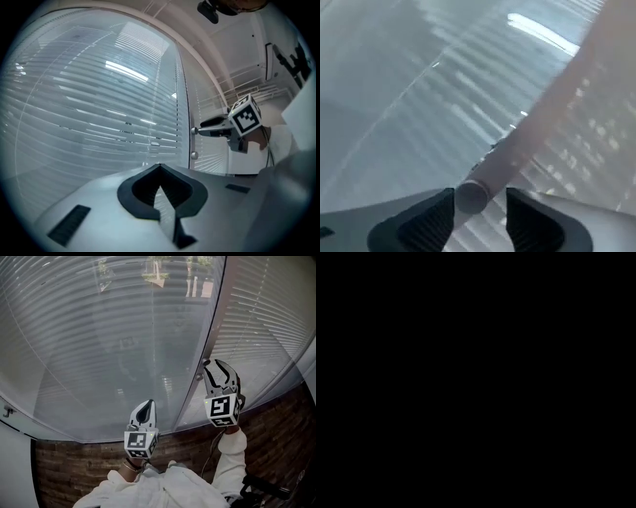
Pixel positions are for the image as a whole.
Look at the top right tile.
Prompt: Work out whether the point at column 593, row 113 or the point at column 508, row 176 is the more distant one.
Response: The point at column 593, row 113.

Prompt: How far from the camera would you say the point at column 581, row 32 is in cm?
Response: ~19.5 cm.

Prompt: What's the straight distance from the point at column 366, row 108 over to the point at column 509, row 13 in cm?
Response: ~30.5 cm.

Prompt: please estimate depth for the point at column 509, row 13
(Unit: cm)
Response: ~22.0 cm.

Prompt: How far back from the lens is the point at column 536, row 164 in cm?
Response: ~15.8 cm.

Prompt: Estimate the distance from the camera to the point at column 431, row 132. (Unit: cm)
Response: ~18.8 cm.

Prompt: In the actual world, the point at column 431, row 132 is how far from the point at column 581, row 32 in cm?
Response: ~29.9 cm.

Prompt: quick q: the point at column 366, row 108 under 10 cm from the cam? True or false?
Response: False.

